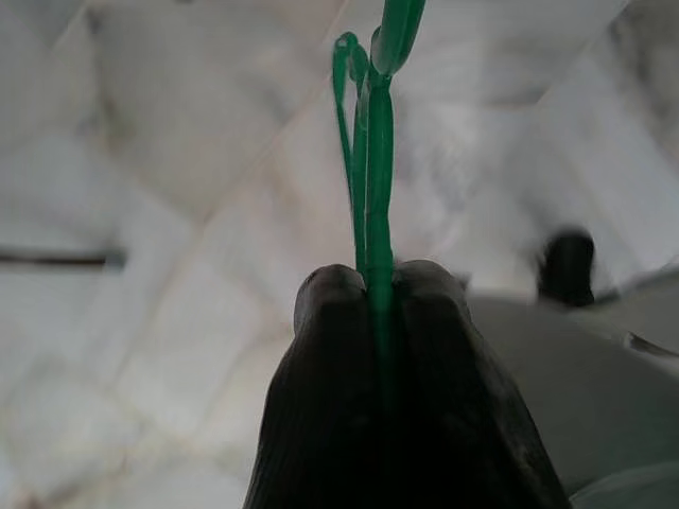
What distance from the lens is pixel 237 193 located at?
2.005 feet

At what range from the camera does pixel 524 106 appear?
1.957ft

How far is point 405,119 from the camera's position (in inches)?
23.62

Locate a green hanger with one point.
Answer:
(370,159)

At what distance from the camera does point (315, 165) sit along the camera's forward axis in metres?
0.606

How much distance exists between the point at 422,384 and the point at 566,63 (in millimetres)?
668

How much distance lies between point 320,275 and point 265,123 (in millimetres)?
557

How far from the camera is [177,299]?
630mm

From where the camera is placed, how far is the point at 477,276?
2.034 feet

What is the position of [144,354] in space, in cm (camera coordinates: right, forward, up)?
(-30.1, 64.2, -15.2)

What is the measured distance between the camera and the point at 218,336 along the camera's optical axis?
2.083ft

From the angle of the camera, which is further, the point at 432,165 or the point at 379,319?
the point at 432,165

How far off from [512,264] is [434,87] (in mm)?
274

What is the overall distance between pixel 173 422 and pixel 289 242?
331mm

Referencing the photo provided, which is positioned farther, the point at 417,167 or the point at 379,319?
the point at 417,167

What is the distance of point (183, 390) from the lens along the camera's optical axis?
64.6 centimetres

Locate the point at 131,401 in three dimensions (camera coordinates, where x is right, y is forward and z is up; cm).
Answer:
(-32.7, 65.2, -22.6)
